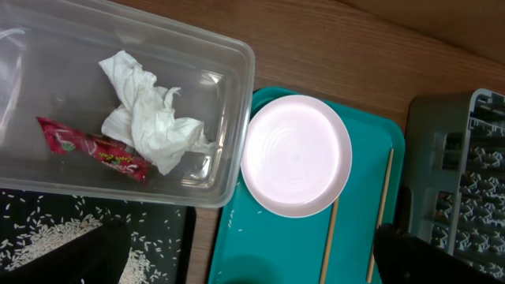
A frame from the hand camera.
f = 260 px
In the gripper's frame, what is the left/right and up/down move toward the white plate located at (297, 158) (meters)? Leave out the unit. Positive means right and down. [+0.068, +0.130]
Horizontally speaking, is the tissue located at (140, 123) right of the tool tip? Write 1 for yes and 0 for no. 0
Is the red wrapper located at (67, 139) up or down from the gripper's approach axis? down
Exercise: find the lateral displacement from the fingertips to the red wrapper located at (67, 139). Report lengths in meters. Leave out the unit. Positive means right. -0.220
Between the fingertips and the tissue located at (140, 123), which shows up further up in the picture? the tissue located at (140, 123)
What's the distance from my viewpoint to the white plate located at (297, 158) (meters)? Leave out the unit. 0.408
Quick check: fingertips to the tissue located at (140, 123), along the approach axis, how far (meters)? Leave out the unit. 0.209
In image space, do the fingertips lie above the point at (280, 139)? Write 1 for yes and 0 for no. 0
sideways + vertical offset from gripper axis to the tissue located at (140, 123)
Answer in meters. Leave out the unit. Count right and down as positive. [-0.133, +0.039]
